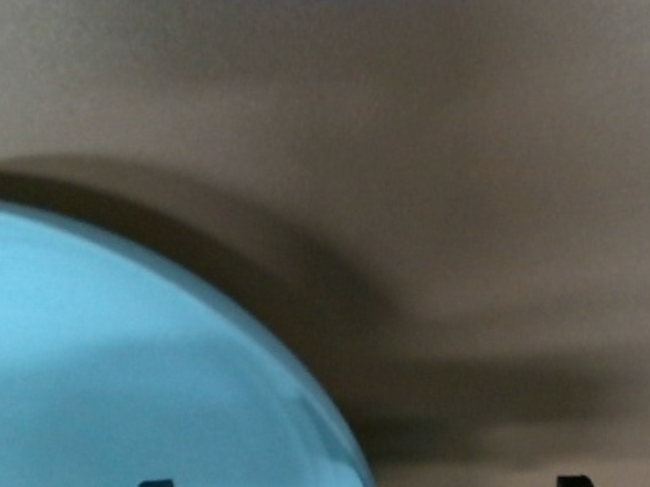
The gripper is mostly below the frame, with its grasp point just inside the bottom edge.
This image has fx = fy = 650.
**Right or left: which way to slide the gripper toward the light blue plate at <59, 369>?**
left

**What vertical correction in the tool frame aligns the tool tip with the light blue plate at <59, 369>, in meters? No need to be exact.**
0.03 up

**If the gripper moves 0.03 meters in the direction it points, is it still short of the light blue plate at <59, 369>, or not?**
No

